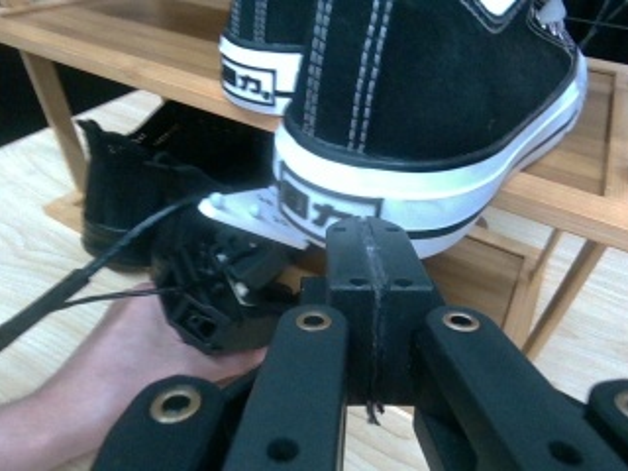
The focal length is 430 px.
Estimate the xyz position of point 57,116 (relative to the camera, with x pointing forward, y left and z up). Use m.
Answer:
(0.403, 0.242, 0.112)

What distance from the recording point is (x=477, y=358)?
6.3cm

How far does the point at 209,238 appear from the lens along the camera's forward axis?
0.825 feet

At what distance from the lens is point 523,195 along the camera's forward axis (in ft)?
0.571

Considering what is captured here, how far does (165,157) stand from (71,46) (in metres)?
0.095

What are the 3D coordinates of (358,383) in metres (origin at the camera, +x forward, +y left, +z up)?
(0.084, -0.009, -0.029)

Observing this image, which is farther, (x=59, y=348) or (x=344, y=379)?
(x=59, y=348)

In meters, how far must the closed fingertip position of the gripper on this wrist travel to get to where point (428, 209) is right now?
0.057

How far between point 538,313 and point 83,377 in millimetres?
353

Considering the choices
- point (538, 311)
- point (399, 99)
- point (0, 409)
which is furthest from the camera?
point (538, 311)

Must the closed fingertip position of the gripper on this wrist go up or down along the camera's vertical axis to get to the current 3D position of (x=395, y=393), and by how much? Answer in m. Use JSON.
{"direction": "down", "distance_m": 0.025}

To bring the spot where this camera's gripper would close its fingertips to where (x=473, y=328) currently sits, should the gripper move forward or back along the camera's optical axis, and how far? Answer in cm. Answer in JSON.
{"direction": "back", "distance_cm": 4.1}

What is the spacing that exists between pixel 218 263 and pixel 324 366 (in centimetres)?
18.9

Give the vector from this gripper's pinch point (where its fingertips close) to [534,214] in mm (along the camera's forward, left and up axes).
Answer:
(63, -81, 15)

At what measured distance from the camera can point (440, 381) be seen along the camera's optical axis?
2.62 inches

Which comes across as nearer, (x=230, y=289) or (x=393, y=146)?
(x=393, y=146)

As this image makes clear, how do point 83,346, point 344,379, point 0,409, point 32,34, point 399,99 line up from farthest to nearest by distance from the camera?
point 32,34 → point 83,346 → point 0,409 → point 399,99 → point 344,379

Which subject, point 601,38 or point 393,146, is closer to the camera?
point 393,146

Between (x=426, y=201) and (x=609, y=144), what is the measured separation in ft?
0.426

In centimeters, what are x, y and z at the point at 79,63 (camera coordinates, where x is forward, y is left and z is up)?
(27.9, 15.3, 11.2)

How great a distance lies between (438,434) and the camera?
0.072 meters

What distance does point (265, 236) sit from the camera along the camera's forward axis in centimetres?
23.7

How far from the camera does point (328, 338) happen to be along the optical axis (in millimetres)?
69

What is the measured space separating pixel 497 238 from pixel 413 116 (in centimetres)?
32.6

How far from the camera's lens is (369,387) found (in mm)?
85

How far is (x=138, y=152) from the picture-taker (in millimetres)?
333

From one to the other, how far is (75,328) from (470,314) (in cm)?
34.7
